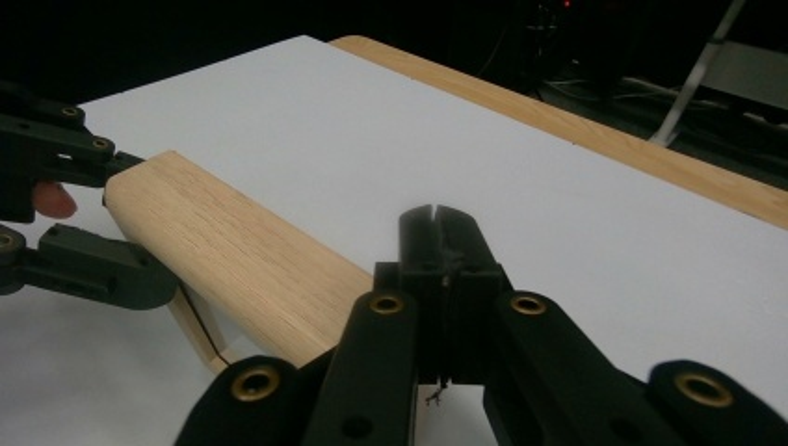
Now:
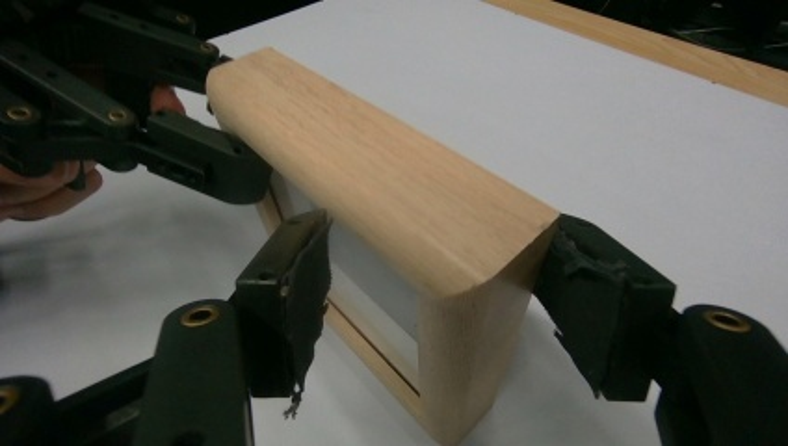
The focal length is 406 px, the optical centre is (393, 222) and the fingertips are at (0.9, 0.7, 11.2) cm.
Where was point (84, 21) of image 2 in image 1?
out of view
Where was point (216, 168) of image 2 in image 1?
[121, 280]
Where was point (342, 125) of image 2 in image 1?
[249, 240]
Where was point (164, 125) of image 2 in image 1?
[60, 245]
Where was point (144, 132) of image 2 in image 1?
[33, 251]
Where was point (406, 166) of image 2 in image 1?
[310, 282]
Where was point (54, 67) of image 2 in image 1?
out of view
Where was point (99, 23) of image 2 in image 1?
out of view
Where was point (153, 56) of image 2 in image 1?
[35, 154]
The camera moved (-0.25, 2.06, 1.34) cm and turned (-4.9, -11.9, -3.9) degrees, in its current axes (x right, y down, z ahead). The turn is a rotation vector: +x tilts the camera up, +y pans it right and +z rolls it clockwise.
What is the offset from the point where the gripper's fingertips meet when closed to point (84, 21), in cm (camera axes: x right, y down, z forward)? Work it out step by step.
Match in image 1: out of view, so can't triangulate
Estimated depth ≈ 14.9 cm
Right of the camera ≈ -11.5 cm
Down from the camera ≈ -7.5 cm
From the fingertips = (right, down, depth) − fingertips = (-11.5, -7.5, 14.9) − (0.9, 0.7, 11.2) = (-12.4, -8.2, 3.7) cm
Is that point where the fingertips would close? no
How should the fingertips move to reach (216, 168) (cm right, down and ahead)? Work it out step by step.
Match in image 1: (121, 280)
Lens distortion: small
Without the rotation = (121, 280) rotated by (4.9, 11.9, 3.9) degrees = (229, 227)
Parallax in y = 227 − 168 = 59 px
Pixels from centre = 227 − 222 = 5 px
Depth = (focal length × move down − pixels from centre × move ahead) ÷ parallax = (406 × 2.06 − 5 × 1.34) ÷ 59 = (836.36 − 6.7) ÷ 59 = 829.66 ÷ 59 = 14.1 cm
Right of the camera = (x − centre x) × depth ÷ focal length = (216 − 393) × 14.1 ÷ 406 = -6.1 cm
Down from the camera = (y − centre y) × depth ÷ focal length = (168 − 222) × 14.1 ÷ 406 = -1.9 cm
From the fingertips = (right, down, depth) − fingertips = (-6.1, -1.9, 14.1) − (0.9, 0.7, 11.2) = (-7.0, -2.6, 2.9) cm
Is that point where the fingertips would close? no
